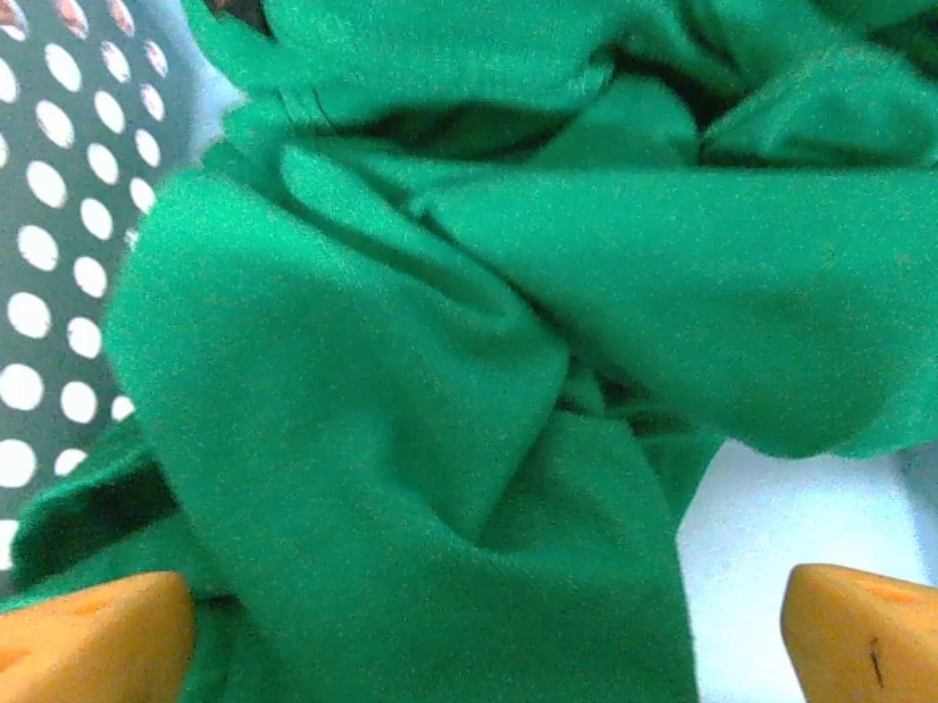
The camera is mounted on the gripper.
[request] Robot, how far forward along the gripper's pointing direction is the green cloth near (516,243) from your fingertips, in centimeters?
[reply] ~1.7 cm
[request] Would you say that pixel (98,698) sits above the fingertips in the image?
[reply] no
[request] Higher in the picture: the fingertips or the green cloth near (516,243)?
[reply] the green cloth near (516,243)
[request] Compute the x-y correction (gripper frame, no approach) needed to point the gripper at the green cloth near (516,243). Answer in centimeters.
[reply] 0.4 cm to the right, 5.0 cm up
